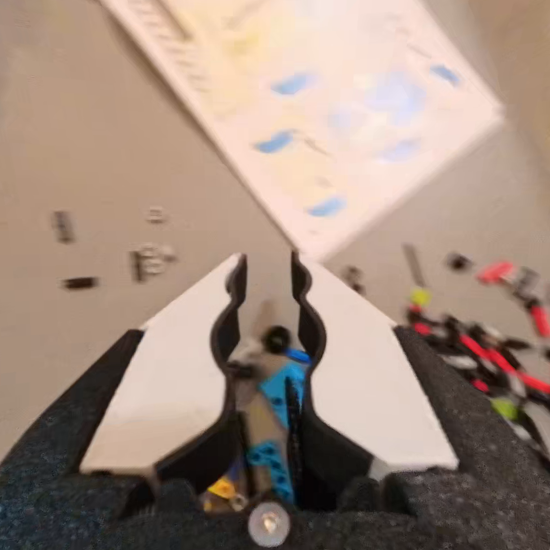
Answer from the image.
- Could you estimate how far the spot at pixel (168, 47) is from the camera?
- 7.5 inches
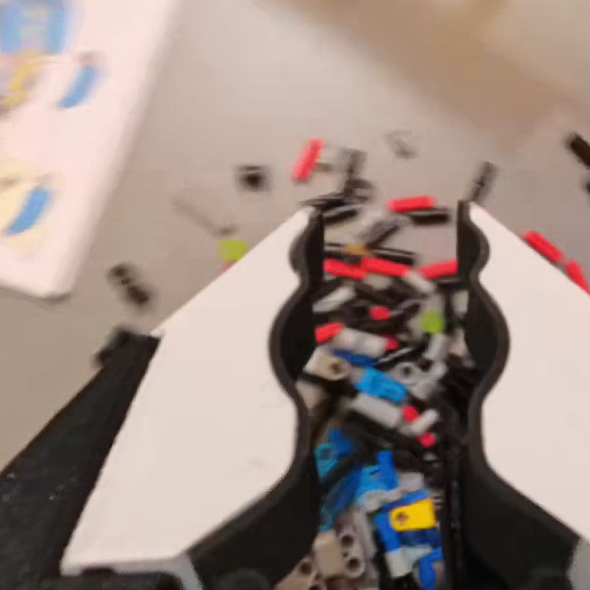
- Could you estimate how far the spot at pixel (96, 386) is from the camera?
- 3.6 inches
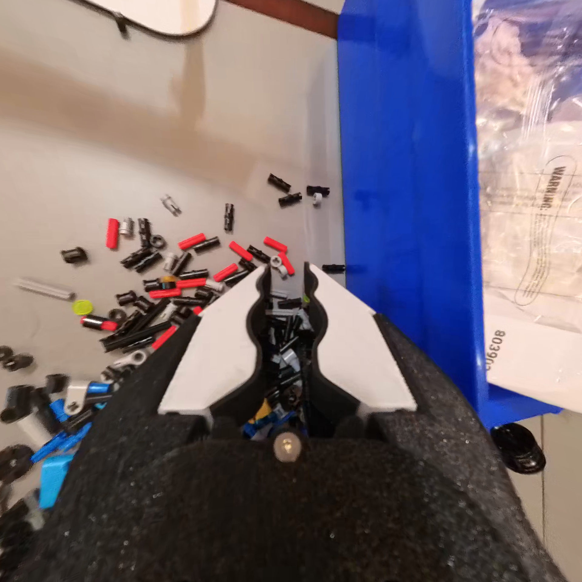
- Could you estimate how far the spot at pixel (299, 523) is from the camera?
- 1.6 inches
